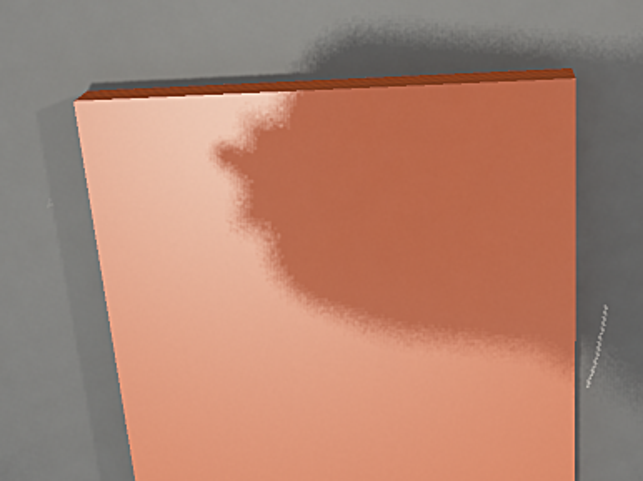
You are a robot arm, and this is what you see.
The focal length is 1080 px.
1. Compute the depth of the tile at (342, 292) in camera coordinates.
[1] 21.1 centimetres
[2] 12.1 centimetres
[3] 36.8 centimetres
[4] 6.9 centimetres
1
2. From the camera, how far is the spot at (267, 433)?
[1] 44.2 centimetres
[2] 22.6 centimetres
2
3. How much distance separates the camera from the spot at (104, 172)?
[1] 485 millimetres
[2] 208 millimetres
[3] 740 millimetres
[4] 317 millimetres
2
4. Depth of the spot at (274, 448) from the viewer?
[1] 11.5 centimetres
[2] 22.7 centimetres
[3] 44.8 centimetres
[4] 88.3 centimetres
2
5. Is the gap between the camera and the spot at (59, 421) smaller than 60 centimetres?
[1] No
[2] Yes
2
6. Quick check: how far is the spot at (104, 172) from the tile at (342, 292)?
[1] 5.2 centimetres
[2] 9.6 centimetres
1
